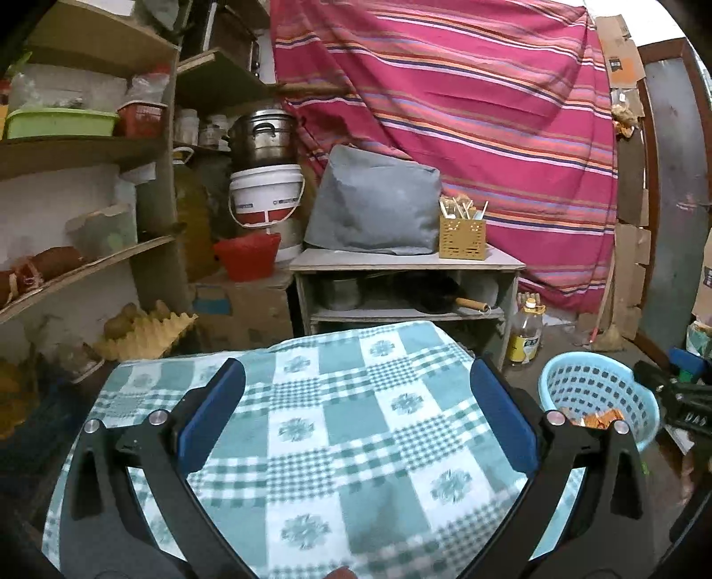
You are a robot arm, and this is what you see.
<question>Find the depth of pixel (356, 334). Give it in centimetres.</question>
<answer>54.3 centimetres, roughly.</answer>
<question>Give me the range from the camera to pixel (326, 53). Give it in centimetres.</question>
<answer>The camera is 90.2 centimetres from pixel (326, 53).</answer>
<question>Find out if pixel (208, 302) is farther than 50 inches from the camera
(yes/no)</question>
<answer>no</answer>
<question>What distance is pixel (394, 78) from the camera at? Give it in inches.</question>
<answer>About 36.4 inches from the camera.</answer>
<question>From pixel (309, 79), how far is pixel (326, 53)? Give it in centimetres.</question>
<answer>Just about 15.5 centimetres.</answer>
